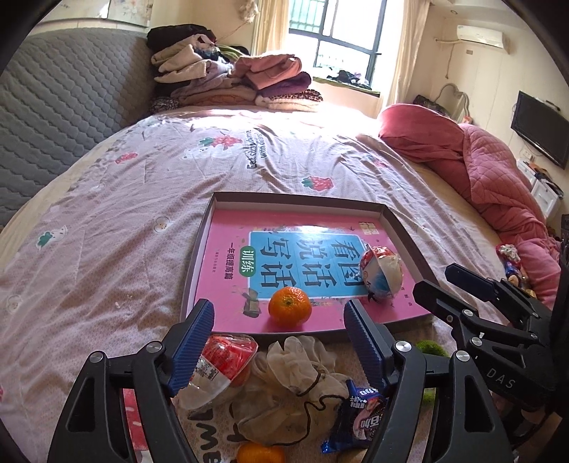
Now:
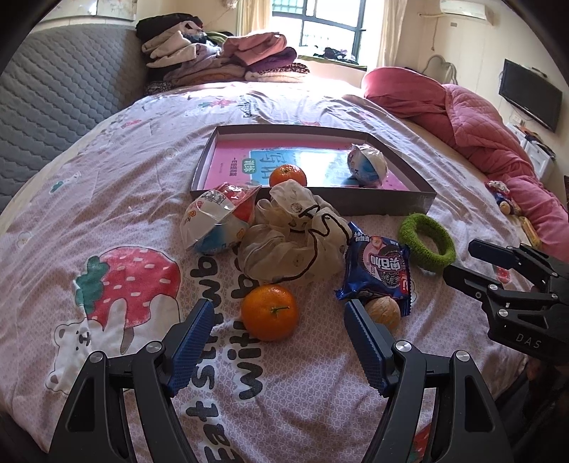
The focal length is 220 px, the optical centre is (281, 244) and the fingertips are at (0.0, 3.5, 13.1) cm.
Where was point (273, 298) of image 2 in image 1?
[265, 459]
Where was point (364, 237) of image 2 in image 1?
[360, 403]
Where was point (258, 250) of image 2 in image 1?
[252, 420]
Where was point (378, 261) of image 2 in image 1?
[368, 422]
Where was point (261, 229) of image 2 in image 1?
[256, 390]
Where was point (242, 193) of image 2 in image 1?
[238, 360]
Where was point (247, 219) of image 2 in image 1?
[242, 382]
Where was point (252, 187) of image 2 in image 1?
[250, 349]
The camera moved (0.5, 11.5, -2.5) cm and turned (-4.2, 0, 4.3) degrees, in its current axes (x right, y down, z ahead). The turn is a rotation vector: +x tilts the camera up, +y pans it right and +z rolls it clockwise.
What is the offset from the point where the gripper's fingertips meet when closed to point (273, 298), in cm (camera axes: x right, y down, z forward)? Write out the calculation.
In image 1: (265, 459)
Lens distortion: too large to triangulate
Estimated depth ≈ 13.7 cm
Right of the camera = (x - centre x) · depth / focal length = (273 - 281) · 13.7 / 220 = -0.5 cm
Down from the camera = (y - centre y) · depth / focal length = (298 - 244) · 13.7 / 220 = 3.4 cm
From the fingertips = (right, down, depth) - fingertips = (-0.5, 3.4, 13.7) - (0.0, 3.5, 13.1) = (-0.5, -0.1, 0.6) cm
Between the fingers? maybe
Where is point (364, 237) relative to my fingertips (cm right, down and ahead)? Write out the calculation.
In image 1: (360, 403)
Lens distortion: too large to triangulate
Estimated depth ≈ 16.4 cm
Right of the camera ≈ 6.6 cm
Down from the camera ≈ -0.6 cm
From the fingertips = (right, down, depth) - fingertips = (6.6, -0.6, 16.4) - (0.0, 3.5, 13.1) = (6.6, -4.1, 3.3) cm
Between the fingers? no
